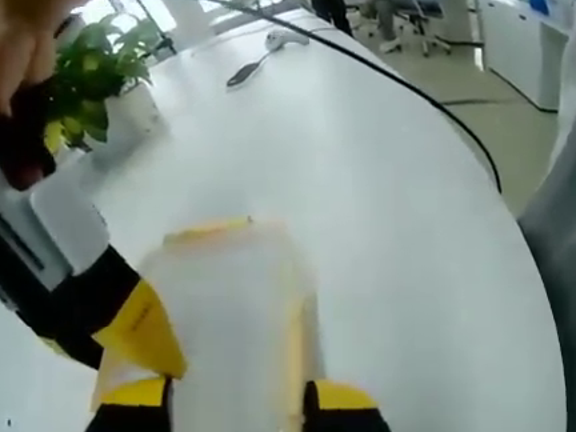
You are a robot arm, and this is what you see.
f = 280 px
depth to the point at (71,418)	16.1 cm
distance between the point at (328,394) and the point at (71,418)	27.4 cm
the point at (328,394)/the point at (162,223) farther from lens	The point at (162,223)
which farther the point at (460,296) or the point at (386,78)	The point at (386,78)
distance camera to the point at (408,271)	19.3 cm
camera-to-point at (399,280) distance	19.1 cm
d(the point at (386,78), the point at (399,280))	35.8 cm
